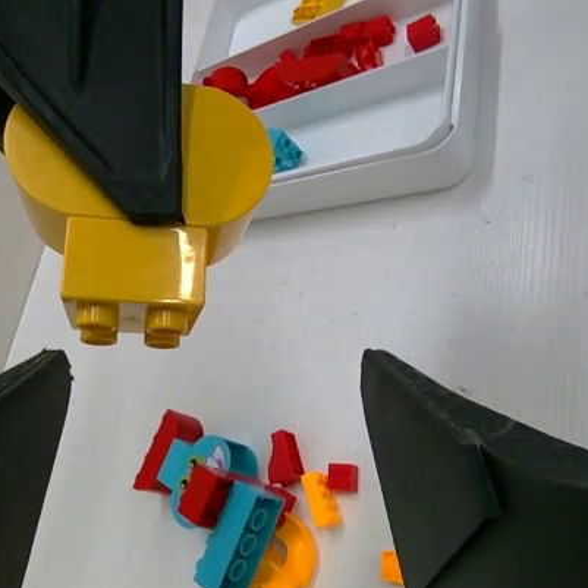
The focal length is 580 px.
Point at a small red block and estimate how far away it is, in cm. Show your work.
Position in the image: (204, 497)
Edge pixels: (193, 522), (215, 472)
Span in pixels = √((215 - 193)² + (522 - 472)²) = 55 px
True span ≈ 3.1 cm
Depth = focal length × true span / span in pixels = 580 × 3.1 / 55 = 32.7 cm
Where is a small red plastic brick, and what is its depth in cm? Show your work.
Position in the image: (285, 467)
Edge pixels: (286, 431), (286, 486)
Span in pixels = 486 - 431 = 55 px
True span ≈ 3.4 cm
Depth = focal length × true span / span in pixels = 580 × 3.4 / 55 = 35.9 cm
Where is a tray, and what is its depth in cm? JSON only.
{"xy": [386, 131], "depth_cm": 42.8}
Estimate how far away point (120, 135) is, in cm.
12.6
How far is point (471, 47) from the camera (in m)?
0.382
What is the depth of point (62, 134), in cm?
12.5
